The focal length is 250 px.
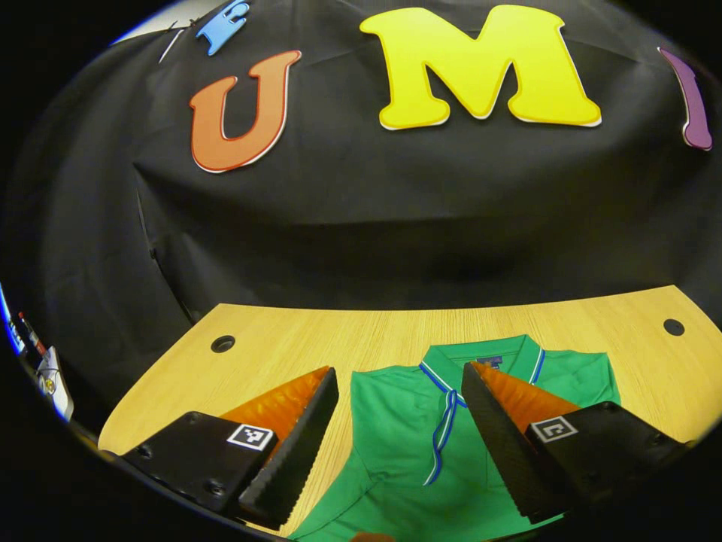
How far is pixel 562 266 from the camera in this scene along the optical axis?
11.93 inches

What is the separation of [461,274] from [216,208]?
528mm

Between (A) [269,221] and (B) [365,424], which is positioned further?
(A) [269,221]

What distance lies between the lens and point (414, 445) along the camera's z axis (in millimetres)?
181

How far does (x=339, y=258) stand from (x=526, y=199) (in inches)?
13.09

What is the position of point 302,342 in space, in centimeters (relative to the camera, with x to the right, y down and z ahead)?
(-10.2, 13.7, 38.6)

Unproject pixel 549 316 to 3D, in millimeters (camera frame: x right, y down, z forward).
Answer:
(312, 87, 307)

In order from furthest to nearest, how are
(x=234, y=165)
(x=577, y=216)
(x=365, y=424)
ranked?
(x=234, y=165)
(x=577, y=216)
(x=365, y=424)

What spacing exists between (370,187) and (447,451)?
40.1 cm

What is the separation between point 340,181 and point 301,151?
0.316 ft

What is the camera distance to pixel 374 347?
1.140 ft

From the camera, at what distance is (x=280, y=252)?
0.47 metres

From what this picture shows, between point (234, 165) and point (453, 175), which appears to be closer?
point (453, 175)

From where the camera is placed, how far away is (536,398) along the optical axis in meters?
0.07

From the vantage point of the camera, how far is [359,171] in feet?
1.12

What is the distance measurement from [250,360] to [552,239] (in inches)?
21.57

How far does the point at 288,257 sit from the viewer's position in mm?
472

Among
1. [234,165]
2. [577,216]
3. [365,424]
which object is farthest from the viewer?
[234,165]

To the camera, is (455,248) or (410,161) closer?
(410,161)

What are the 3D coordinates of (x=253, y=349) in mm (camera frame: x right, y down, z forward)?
(-199, 157, 383)

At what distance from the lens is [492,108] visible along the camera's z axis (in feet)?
0.74

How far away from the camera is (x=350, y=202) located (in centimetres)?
36.9

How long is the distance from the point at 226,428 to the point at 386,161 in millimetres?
371
